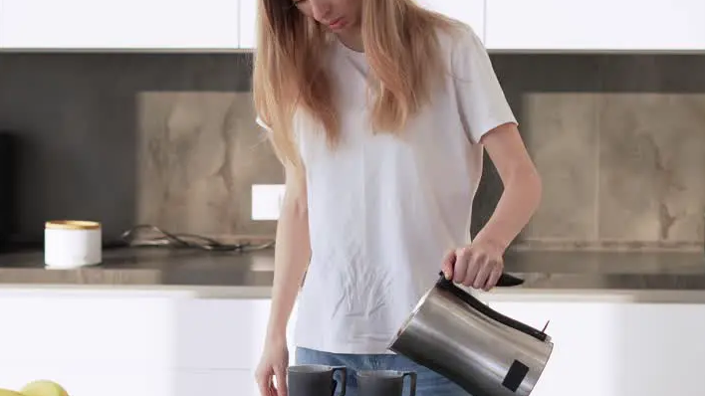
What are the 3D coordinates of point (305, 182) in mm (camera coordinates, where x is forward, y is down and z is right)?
(2305, -25, -76)

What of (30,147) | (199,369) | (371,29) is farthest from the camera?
(30,147)

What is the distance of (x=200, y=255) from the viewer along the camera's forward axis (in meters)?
3.63

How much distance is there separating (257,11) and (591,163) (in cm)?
181

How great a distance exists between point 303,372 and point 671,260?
196cm

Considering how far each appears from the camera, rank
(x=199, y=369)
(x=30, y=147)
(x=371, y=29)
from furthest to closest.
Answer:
(x=30, y=147), (x=199, y=369), (x=371, y=29)

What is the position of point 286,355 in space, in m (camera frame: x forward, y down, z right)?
(2.21, 0.24, -0.10)

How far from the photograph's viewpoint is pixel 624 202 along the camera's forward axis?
382cm

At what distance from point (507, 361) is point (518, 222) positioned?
36cm

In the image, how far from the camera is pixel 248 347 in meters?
3.29

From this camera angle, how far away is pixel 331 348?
2189 mm

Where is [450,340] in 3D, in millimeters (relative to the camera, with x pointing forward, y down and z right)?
(1775, 176, 121)

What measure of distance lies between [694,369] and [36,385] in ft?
6.25

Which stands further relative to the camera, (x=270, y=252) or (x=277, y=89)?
(x=270, y=252)

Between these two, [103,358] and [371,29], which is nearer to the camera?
[371,29]

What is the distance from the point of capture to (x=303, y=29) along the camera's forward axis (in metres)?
2.24

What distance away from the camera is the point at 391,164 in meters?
2.17

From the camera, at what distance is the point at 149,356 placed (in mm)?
3301

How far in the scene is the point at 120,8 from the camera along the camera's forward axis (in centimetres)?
345

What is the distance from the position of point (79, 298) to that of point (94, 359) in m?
0.14

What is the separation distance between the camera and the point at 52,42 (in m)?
3.48

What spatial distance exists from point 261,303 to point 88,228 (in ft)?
1.55

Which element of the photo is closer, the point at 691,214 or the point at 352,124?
the point at 352,124
